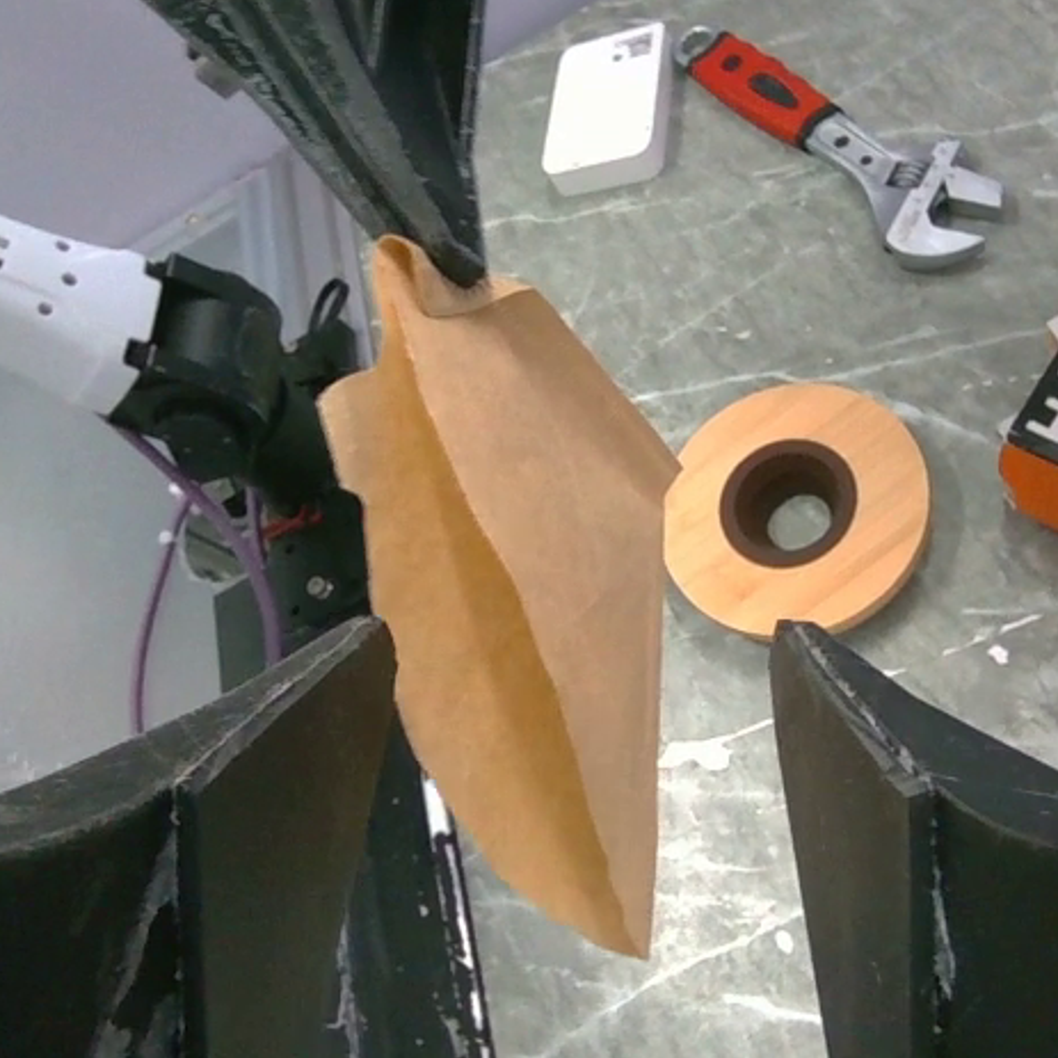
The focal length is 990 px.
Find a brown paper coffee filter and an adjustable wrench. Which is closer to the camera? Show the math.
Brown paper coffee filter: pixel (503, 460), depth ~ 16.1 cm
Adjustable wrench: pixel (919, 190), depth ~ 48.3 cm
Compare the depths: 16.1 < 48.3
Answer: brown paper coffee filter
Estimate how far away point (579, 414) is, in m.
0.18
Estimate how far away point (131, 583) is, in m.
0.61
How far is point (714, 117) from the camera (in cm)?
58.1
